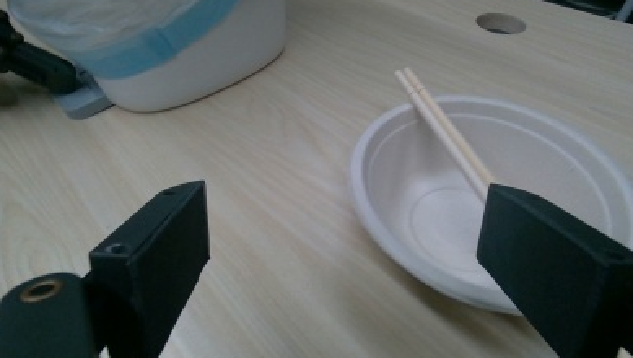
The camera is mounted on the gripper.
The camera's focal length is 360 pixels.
Could you check if the bowl at 420,199 is closer to the camera than 9.4 cm? Reply YES or NO.
NO.
I need to know which of the surface at 205,100 and the surface at 617,254 is farther from the camera.
The surface at 205,100.
Tell me how far into the scene the surface at 404,139 sits, measured from the camera.
21.3 cm.
Tell me the distance between the camera and the surface at 241,215.
21.6 cm.
